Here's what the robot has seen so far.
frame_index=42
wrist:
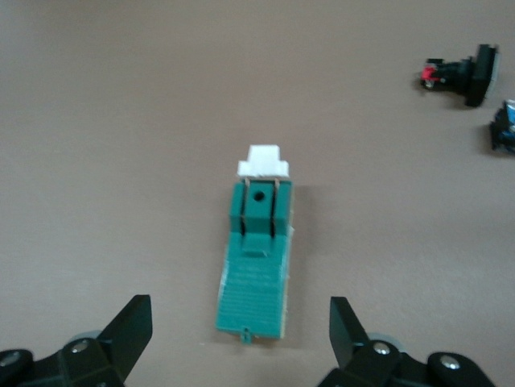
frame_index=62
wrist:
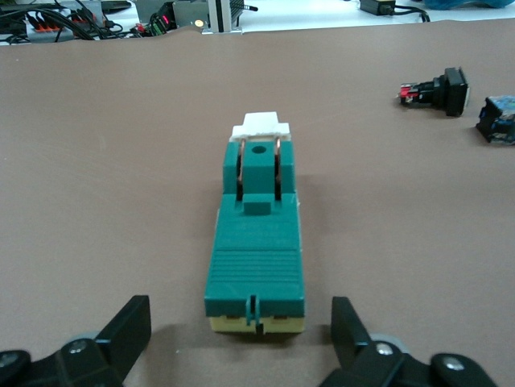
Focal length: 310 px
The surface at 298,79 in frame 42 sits 34.7 cm from the camera.
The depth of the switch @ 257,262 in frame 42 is 21.9 cm.
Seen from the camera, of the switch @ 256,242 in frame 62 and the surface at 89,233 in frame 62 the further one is the surface at 89,233 in frame 62.
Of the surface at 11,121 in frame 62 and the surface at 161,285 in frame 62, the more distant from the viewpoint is the surface at 11,121 in frame 62.
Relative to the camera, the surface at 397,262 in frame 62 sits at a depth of 17.6 cm.
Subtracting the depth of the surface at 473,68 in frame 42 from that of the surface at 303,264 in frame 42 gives -4.1 cm.
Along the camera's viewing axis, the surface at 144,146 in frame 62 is 29.1 cm out.
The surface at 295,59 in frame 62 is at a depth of 47.7 cm.
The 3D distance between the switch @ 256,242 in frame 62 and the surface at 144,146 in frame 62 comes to 18.8 cm.
